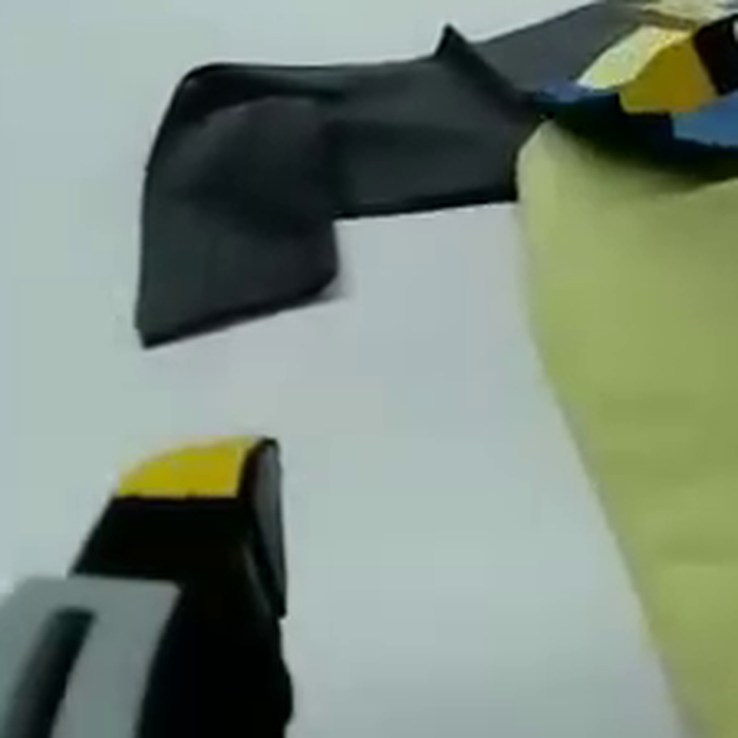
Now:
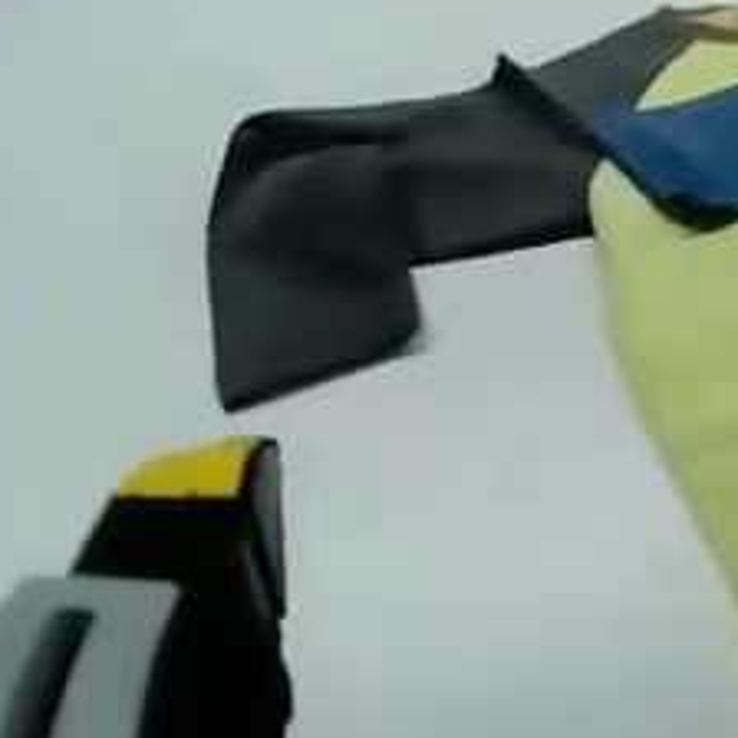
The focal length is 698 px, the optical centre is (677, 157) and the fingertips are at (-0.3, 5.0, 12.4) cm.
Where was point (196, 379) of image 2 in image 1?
[120, 314]
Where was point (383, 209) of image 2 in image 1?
[317, 163]
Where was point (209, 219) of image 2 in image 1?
[148, 159]
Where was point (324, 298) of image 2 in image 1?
[250, 242]
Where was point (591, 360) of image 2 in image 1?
[505, 323]
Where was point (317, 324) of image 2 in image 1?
[241, 267]
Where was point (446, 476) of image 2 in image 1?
[351, 422]
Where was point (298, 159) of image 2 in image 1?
[238, 109]
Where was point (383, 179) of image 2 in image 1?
[320, 135]
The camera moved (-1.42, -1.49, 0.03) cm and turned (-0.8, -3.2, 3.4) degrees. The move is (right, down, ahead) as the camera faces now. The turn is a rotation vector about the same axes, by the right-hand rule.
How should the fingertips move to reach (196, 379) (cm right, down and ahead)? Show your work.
In image 1: (120, 314)
Lens distortion: noticeable, but triangulation still works here
With the camera's turn undone = (120, 314) rotated by (0.8, 3.2, -3.4) degrees = (192, 328)
Shift in y = 328 - 379 = -51 px
Pixels from centre = 328 - 157 = 171 px
Depth = (focal length * move down - pixels from centre * move ahead) / shift = (698 * (-1.49) - 171 * 0.03) / (-51) = (-1040.02 - 5.13) / (-51) = -1045.15 / (-51) = 20.5 cm
Right of the camera ~ -17.9 cm
Down from the camera ~ 8.3 cm
Offset = (right, down, depth) - fingertips = (-17.9, 8.3, 20.5) - (-0.3, 5.0, 12.4) = (-17.6, 3.3, 8.1) cm
Is that point where the fingertips would close? no
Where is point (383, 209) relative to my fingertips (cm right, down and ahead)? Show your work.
In image 1: (317, 163)
Lens distortion: noticeable, but triangulation still works here
With the camera's turn undone = (317, 163) rotated by (0.8, 3.2, -3.4) degrees = (366, 173)
Shift in y = 173 - 209 = -36 px
Pixels from centre = 173 - 157 = 16 px
Depth = (focal length * move down - pixels from centre * move ahead) / shift = (698 * (-1.49) - 16 * 0.03) / (-36) = (-1040.02 - 0.48) / (-36) = -1040.5 / (-36) = 28.9 cm
Right of the camera ~ -13.0 cm
Down from the camera ~ 2.3 cm
Offset = (right, down, depth) - fingertips = (-13.0, 2.3, 28.9) - (-0.3, 5.0, 12.4) = (-12.7, -2.7, 16.5) cm
Is that point where the fingertips would close? no
